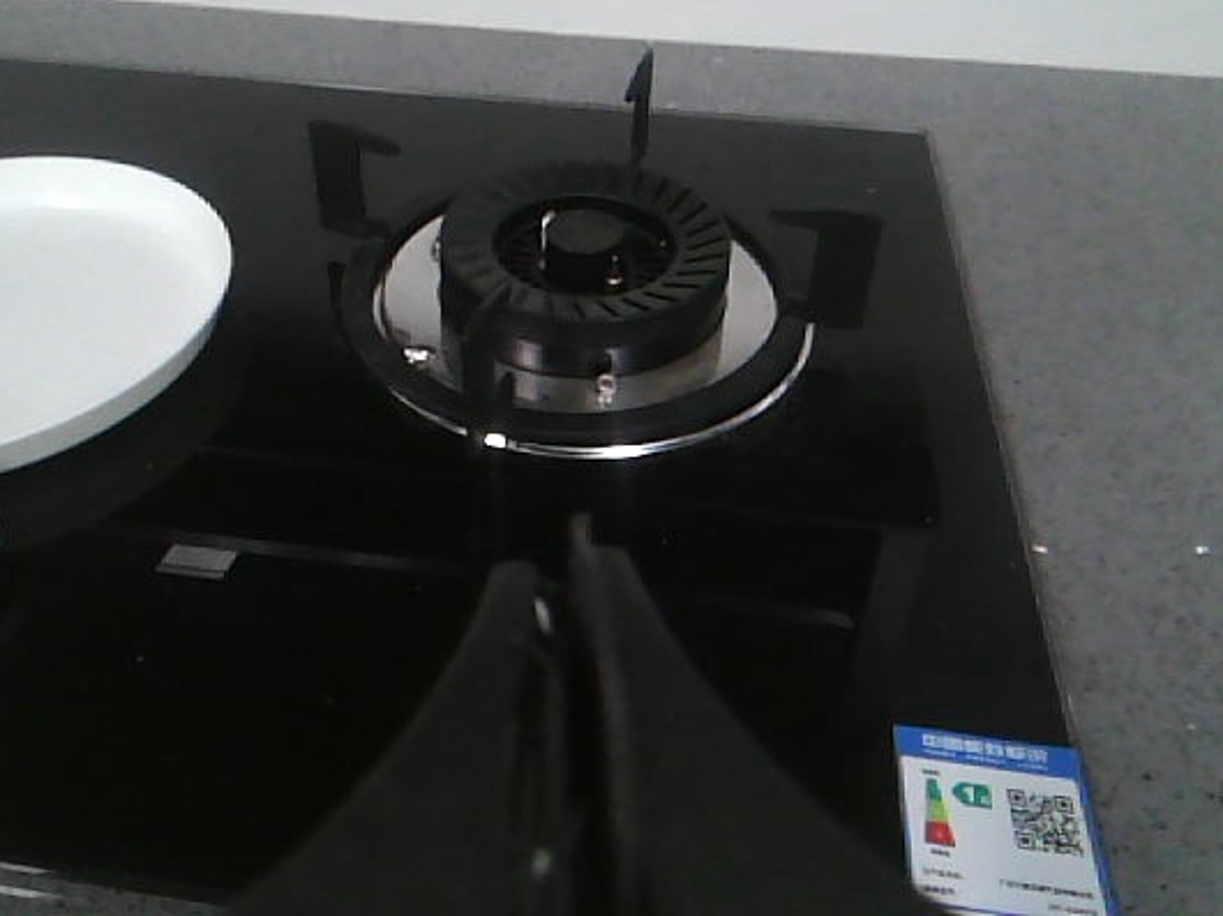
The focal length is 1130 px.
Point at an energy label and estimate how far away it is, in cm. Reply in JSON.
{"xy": [1000, 813], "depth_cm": 28.2}
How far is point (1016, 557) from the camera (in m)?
0.35
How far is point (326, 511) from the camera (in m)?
0.36
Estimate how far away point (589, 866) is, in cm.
8.5
